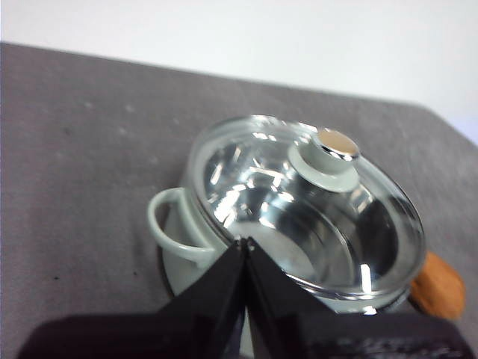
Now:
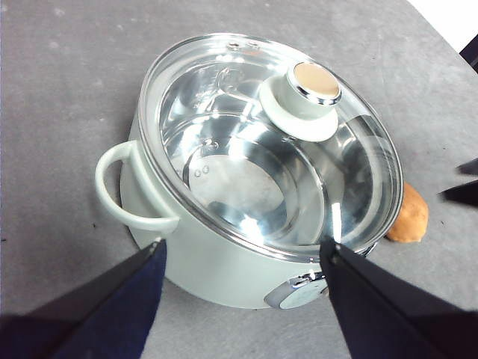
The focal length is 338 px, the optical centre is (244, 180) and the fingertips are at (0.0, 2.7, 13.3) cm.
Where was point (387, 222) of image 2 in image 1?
[412, 272]
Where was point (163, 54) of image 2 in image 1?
[210, 128]
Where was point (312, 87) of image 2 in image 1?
[334, 146]
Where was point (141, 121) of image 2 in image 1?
[190, 171]
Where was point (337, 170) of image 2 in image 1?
[361, 230]
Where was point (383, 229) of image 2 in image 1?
[409, 276]
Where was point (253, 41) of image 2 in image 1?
[283, 122]
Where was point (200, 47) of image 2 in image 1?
[240, 126]
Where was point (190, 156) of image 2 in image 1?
[227, 215]
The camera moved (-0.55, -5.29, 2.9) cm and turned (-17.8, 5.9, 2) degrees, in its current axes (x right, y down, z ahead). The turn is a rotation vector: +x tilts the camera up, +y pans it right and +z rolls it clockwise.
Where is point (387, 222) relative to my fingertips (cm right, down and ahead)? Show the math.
Match in image 1: (412, 272)
Lens distortion: small
With the camera's turn undone = (412, 272) rotated by (17.8, -5.9, -2) degrees = (367, 158)
Shift in y = 158 - 222 = -64 px
Pixels from centre = 158 - 180 = -22 px
Depth = (focal length · move down - pixels from centre · move ahead) / shift = (338 · (-5.29) - (-22) · 2.9) / (-64) = (-1788.02 - (-63.8)) / (-64) = -1724.22 / (-64) = 26.9 cm
Right of the camera = (x - centre x) · depth / focal length = (387 - 244) · 26.9 / 338 = 11.4 cm
Down from the camera = (y - centre y) · depth / focal length = (222 - 180) · 26.9 / 338 = 3.3 cm
Offset = (right, down, depth) - fingertips = (11.4, 3.3, 26.9) - (0.0, 2.7, 13.3) = (11.4, 0.6, 13.6) cm
Between the fingers? no
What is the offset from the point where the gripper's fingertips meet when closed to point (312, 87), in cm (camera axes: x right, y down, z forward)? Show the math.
Match in image 1: (334, 146)
Lens distortion: small
With the camera's turn undone = (334, 146) rotated by (17.8, -5.9, -2) degrees = (300, 32)
Shift in y = 32 - 87 = -55 px
Pixels from centre = 32 - 180 = -148 px
Depth = (focal length · move down - pixels from centre · move ahead) / shift = (338 · (-5.29) - (-148) · 2.9) / (-55) = (-1788.02 - (-429.2)) / (-55) = -1358.82 / (-55) = 24.7 cm
Right of the camera = (x - centre x) · depth / focal length = (312 - 244) · 24.7 / 338 = 5.0 cm
Down from the camera = (y - centre y) · depth / focal length = (87 - 180) · 24.7 / 338 = -6.8 cm
Offset = (right, down, depth) - fingertips = (5.0, -6.8, 24.7) - (0.0, 2.7, 13.3) = (5.0, -9.5, 11.4) cm
Between the fingers? no
